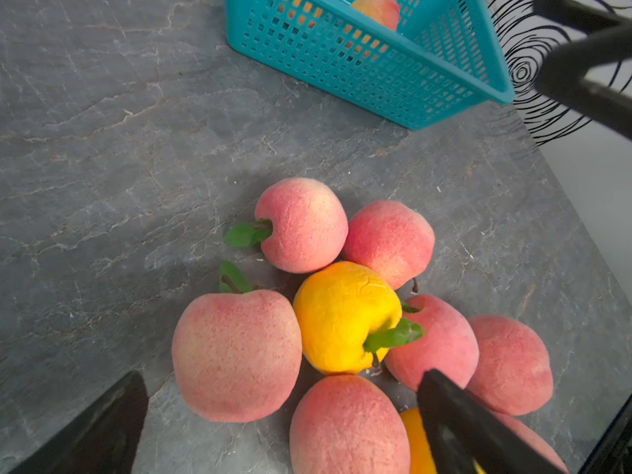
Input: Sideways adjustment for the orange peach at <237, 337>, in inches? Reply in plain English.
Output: Best guess: 1.0 inches to the left.
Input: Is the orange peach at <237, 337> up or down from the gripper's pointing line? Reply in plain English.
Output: To aim directly at the orange peach at <237, 337>, the end effector must shift, in its own frame, down.
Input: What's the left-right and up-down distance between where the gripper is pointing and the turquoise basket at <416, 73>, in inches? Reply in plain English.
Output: The move is 5.6 inches to the right and 3.2 inches up.
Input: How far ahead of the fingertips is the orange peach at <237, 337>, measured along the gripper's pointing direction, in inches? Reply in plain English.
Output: Roughly 1.9 inches ahead of the tips.
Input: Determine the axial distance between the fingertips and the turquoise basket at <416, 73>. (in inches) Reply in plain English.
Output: Close to 10.8 inches.
